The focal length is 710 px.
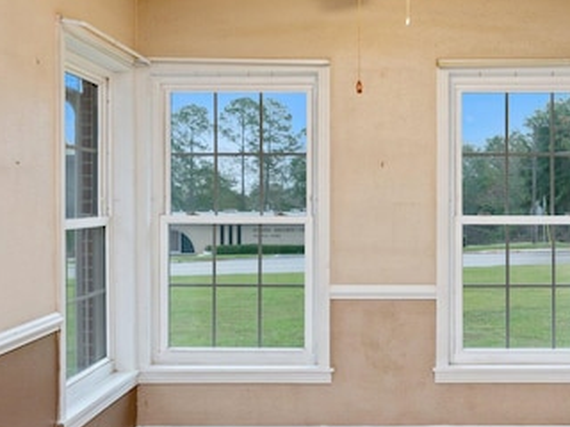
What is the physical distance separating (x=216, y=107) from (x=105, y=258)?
1010 millimetres

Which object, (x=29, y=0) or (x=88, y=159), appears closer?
(x=29, y=0)

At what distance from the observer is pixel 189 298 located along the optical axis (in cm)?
410

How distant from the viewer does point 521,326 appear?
3.86 m

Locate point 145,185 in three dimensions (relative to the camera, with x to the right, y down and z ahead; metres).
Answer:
(-0.75, -0.15, 4.00)

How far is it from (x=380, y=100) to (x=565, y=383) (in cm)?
184

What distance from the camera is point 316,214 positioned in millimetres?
3929

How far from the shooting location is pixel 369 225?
151 inches

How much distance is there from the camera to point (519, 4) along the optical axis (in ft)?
12.2

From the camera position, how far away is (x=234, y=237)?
13.3 feet

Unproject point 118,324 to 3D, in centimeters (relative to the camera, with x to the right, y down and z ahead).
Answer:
(-88, 60, 397)

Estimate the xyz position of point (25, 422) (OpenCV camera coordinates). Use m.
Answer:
(-0.96, 0.79, 2.84)

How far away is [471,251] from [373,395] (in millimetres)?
957

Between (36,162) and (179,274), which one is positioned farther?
(179,274)

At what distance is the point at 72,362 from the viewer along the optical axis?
11.7 ft

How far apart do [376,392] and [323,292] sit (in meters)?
0.62

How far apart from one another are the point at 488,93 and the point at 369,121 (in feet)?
2.29

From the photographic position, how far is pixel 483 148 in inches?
153

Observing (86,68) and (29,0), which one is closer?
(29,0)

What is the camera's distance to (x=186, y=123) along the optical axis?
4068mm

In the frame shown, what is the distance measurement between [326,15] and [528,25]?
1.09 metres
